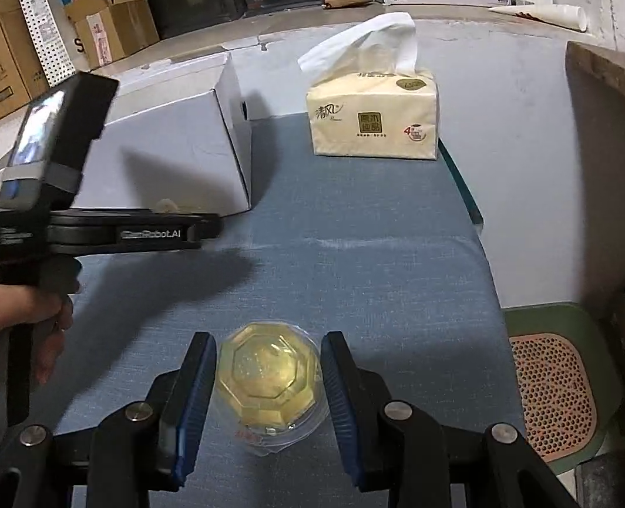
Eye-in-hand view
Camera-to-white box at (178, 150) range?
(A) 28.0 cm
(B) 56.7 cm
(A) 28.0 cm
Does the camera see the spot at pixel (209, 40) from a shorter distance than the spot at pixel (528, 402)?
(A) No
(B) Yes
(B) Yes
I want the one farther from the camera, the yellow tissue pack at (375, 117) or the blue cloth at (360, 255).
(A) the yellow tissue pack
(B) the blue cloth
(A) the yellow tissue pack
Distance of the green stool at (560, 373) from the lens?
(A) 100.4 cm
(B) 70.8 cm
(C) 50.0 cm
(B) 70.8 cm
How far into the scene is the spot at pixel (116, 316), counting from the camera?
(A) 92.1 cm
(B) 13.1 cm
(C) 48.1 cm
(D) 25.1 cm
(D) 25.1 cm
